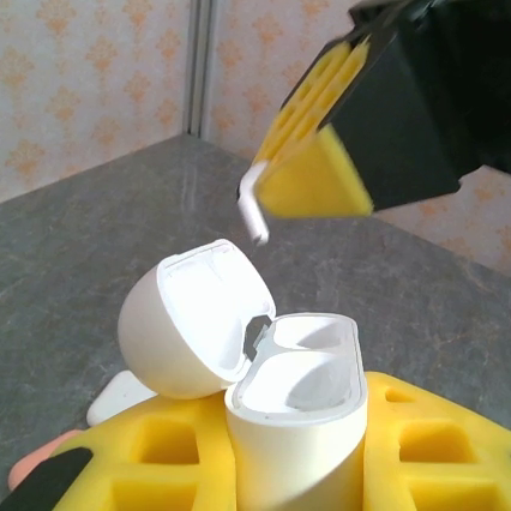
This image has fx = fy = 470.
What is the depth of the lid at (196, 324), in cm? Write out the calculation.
Physical size: about 2.1 cm
Edges: (160, 263), (231, 384)
Size in pixels = sqrt((231 - 160)^2 + (384 - 263)^2) = 140 px
Depth = focal length * physical size / size in pixels = 470 * 2.1 / 140 = 7.0 cm
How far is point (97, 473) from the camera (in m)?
0.063
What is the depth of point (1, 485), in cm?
34.6
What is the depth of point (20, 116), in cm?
62.8
